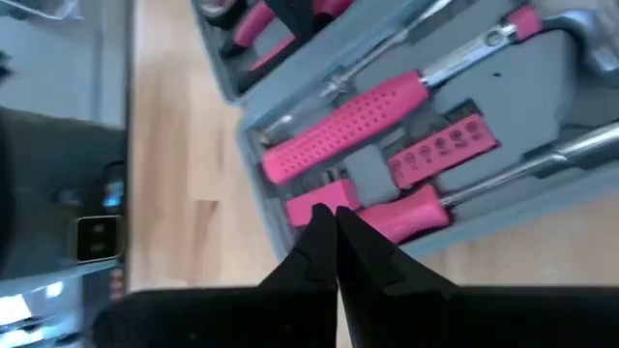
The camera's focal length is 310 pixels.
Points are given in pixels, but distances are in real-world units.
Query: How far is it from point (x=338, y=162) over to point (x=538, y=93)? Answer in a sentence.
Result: Measured in 3D, the distance from point (x=338, y=162) to point (x=538, y=93) is 103 millimetres.
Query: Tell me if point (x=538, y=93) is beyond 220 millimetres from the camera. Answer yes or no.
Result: no
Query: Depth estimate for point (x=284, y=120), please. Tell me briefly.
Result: The scene depth at point (x=284, y=120) is 213 millimetres.
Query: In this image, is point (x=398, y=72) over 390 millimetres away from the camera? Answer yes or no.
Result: no
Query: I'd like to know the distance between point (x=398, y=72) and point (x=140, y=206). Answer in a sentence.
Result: Point (x=140, y=206) lies at a distance from point (x=398, y=72) of about 290 millimetres.
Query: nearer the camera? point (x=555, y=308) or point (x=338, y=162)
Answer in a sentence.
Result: Of point (x=555, y=308) and point (x=338, y=162), the lower depth value goes to point (x=555, y=308).
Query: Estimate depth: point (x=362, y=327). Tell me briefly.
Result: In camera coordinates, point (x=362, y=327) has a depth of 74 millimetres.
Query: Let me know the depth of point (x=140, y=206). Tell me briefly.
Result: The camera is separated from point (x=140, y=206) by 329 millimetres.
